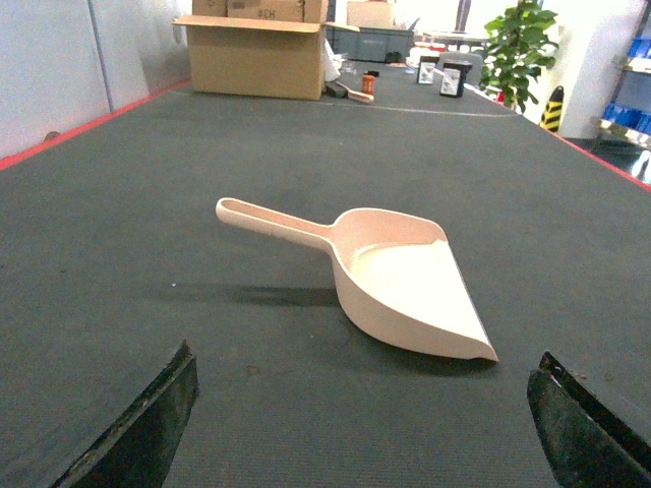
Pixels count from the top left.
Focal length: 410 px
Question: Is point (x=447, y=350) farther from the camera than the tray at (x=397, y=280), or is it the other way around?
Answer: tray at (x=397, y=280)

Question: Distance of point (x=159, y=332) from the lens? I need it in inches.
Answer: 15.2

